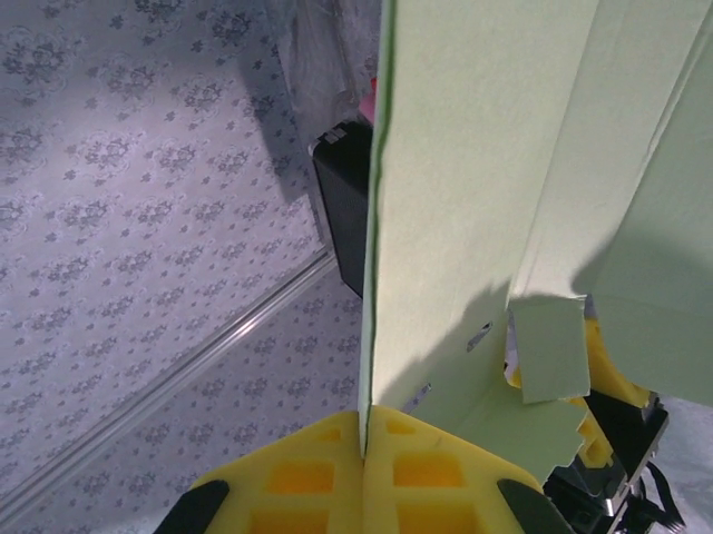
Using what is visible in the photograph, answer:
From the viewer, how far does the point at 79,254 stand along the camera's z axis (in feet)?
1.832

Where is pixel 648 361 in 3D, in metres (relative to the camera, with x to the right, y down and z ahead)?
(0.126, 0.040, 0.186)

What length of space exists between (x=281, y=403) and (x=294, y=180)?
1.404 feet

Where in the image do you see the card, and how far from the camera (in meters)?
[343, 201], 0.480 meters

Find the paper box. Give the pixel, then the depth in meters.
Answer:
(479,166), 0.111 meters

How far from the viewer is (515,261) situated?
165 millimetres

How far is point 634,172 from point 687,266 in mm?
44

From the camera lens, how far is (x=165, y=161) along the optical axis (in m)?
0.556

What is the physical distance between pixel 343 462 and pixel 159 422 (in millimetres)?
911

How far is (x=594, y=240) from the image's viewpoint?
0.578ft

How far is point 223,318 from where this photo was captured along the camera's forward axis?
0.885 m

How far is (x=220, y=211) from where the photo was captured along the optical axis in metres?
0.680

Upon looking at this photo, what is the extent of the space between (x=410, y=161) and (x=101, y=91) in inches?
19.22

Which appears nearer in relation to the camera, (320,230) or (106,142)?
(106,142)

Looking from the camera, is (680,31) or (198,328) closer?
(680,31)

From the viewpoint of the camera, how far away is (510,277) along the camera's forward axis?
6.67 inches

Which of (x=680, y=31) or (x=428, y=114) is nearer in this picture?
(x=428, y=114)

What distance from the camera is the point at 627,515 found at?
248 mm

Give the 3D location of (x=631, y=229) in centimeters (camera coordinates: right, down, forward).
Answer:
(10.9, -1.5, 17.2)
